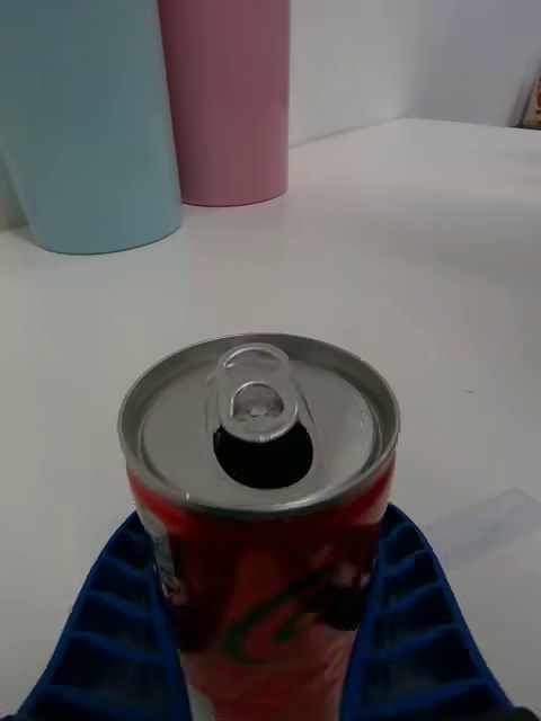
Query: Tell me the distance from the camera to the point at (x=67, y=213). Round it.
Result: 38 centimeters.
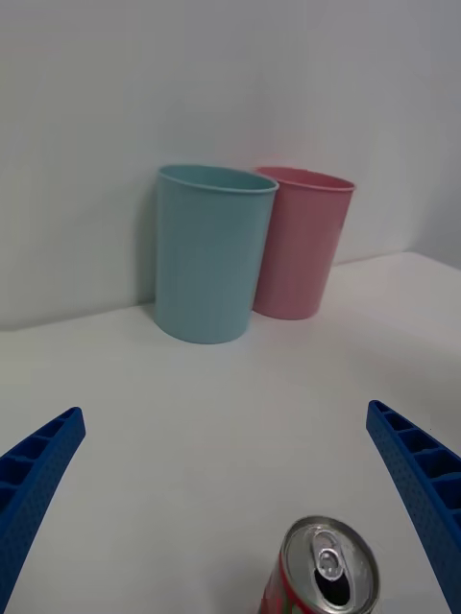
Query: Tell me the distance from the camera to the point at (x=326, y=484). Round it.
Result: 36 centimeters.
